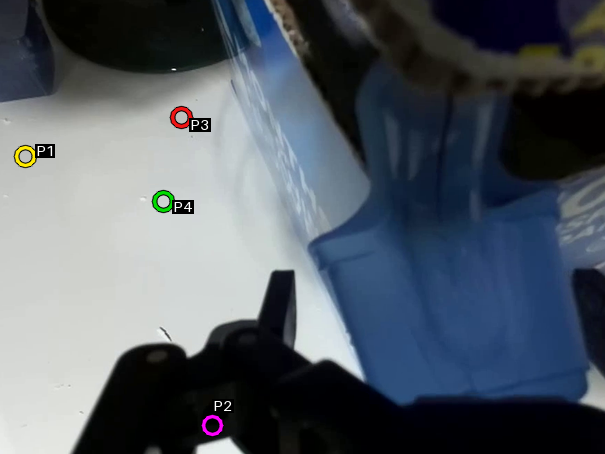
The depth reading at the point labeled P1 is 429mm.
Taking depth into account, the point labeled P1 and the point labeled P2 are 386mm apart.
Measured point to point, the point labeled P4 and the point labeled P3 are 81mm apart.
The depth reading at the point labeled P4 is 405mm.
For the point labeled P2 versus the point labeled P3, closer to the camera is the point labeled P2.
